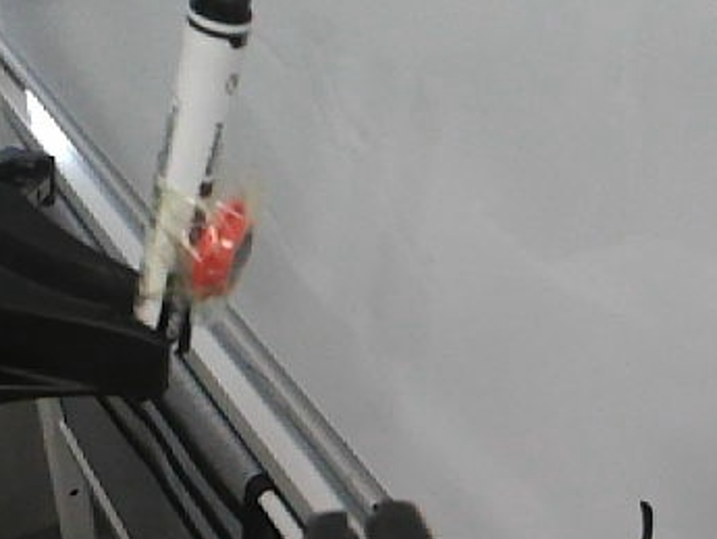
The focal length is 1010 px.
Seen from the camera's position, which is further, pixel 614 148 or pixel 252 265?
pixel 252 265

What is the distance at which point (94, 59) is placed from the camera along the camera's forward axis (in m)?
0.57

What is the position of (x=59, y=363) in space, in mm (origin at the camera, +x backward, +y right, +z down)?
(-294, -86, 27)

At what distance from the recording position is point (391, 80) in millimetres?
311

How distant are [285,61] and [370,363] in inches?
4.47

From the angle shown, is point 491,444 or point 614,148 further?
point 491,444

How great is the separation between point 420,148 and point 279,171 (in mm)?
104

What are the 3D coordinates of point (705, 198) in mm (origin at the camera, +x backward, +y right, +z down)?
(-218, 74, -15)

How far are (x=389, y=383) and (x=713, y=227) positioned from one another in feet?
0.56

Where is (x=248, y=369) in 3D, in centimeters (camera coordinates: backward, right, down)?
(-52.5, -5.7, 5.2)

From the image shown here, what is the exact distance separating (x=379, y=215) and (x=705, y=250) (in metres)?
0.14

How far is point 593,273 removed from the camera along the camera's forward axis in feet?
0.84

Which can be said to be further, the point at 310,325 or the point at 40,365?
the point at 310,325

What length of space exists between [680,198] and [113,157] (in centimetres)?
43.3

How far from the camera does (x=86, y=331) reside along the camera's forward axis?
290 millimetres

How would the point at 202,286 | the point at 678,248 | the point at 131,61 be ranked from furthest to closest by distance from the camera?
1. the point at 131,61
2. the point at 202,286
3. the point at 678,248

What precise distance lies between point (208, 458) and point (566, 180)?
384mm

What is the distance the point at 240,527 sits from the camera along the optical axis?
570 millimetres

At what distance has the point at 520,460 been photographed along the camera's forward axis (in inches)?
12.06

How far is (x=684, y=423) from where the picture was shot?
0.791 feet

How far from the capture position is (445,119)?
0.29m

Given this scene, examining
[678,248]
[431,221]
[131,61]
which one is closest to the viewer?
[678,248]

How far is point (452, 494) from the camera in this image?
0.35 m
